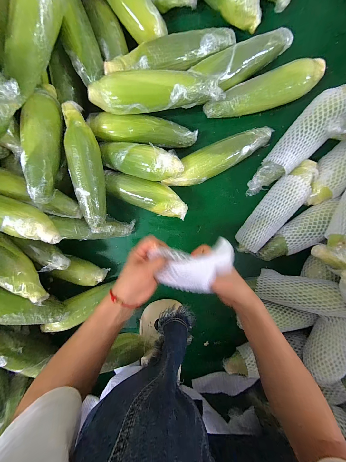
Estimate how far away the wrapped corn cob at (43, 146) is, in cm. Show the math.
Opposite edges: (40, 88), (40, 205)
Actual span: about 21.5 cm
Span in the image = 205 - 88 = 117 px
Focal length: about 180 px
Distance = focal length * actual span / span in the image = 180 * 21.5 / 117 = 33.1 cm
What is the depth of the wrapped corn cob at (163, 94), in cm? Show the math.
Opposite edges: (88, 98), (220, 88)
Actual span: about 24.9 cm
Span in the image = sqrt((220 - 88)^2 + (98 - 88)^2) = 132 px
Distance = focal length * actual span / span in the image = 180 * 24.9 / 132 = 34.0 cm
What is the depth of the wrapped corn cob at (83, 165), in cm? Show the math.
Opposite edges: (71, 101), (96, 228)
Actual span: about 26.3 cm
Span in the image = sqrt((96 - 71)^2 + (228 - 101)^2) = 129 px
Distance = focal length * actual span / span in the image = 180 * 26.3 / 129 = 36.7 cm
